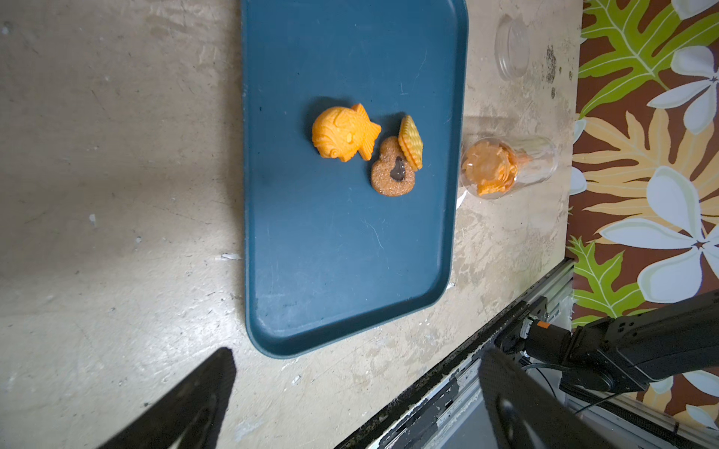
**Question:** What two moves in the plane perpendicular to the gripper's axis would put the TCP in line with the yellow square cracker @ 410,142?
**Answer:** 1.7 inches right, then 2.0 inches up.

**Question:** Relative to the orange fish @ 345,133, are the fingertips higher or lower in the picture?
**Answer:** Lower.

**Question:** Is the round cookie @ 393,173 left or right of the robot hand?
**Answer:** Right.

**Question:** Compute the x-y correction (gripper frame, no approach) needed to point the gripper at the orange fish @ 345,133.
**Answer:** 0.3 inches left, then 2.4 inches up.

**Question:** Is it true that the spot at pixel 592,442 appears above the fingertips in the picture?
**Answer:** No.

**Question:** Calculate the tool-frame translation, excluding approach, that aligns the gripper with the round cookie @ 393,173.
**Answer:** 1.2 inches right, then 0.9 inches up.

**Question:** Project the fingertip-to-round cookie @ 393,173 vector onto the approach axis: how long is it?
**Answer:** Approximately 6.0 inches.

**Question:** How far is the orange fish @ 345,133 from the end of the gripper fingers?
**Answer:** Approximately 5.4 inches.

